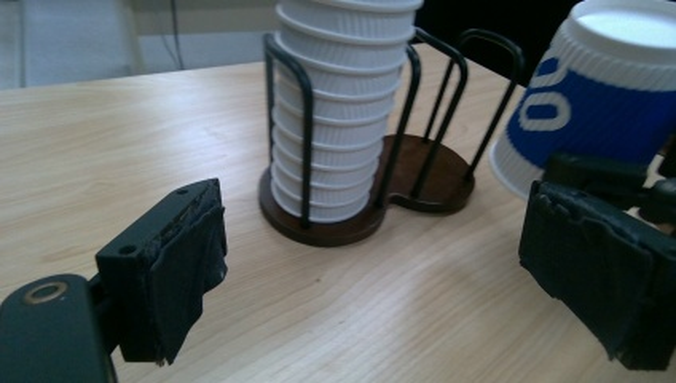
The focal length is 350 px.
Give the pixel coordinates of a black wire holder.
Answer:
(423, 171)

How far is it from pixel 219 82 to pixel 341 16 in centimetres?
30.4

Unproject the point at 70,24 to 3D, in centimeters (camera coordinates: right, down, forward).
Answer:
(-164.7, -103.0, 211.7)

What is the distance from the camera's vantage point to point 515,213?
0.317 m

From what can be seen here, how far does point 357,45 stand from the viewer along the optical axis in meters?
0.175

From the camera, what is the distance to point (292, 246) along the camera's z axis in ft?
0.827

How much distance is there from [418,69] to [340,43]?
6.4 centimetres

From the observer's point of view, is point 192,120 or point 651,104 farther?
point 192,120

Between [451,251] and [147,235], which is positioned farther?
[451,251]

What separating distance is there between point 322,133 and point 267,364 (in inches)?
5.29

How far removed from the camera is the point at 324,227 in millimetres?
256

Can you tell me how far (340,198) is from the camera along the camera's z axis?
0.245 m

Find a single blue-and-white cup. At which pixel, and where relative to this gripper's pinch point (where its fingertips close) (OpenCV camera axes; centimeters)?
(606, 96), offset (10.9, -5.0, 3.8)

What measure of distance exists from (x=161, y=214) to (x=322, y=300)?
0.539 ft

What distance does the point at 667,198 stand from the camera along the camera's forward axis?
149 millimetres

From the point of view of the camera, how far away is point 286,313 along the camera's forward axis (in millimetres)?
213

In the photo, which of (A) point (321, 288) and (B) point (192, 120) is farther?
(B) point (192, 120)

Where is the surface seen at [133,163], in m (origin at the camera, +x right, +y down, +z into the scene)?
(-0.175, -0.024, 0.295)

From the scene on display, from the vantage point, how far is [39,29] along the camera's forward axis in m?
2.004
